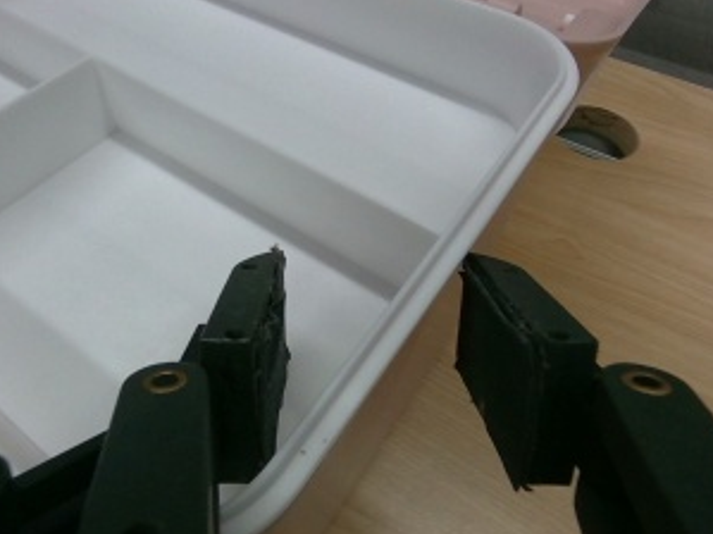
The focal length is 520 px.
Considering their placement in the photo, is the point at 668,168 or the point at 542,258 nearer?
the point at 542,258

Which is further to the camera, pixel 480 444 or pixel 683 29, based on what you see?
pixel 683 29

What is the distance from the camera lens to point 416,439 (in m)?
0.206

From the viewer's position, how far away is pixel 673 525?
0.049 metres

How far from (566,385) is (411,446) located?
0.479ft

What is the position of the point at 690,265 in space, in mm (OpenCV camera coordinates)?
(164, -1, 263)

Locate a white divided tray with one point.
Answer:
[184, 48]

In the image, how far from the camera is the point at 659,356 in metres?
0.233

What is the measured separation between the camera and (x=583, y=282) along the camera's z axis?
0.834 feet

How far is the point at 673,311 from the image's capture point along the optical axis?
247 millimetres

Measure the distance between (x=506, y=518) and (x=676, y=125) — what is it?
265mm

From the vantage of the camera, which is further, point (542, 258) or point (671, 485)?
point (542, 258)

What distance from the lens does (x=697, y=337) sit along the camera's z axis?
0.784 ft

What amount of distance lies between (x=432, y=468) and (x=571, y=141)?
22.4 centimetres

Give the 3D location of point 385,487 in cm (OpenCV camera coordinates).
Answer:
(1.0, 8.2, 19.5)

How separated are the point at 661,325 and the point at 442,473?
0.126 meters

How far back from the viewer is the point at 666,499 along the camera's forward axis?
50 millimetres

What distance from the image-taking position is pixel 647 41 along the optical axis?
138.3 centimetres
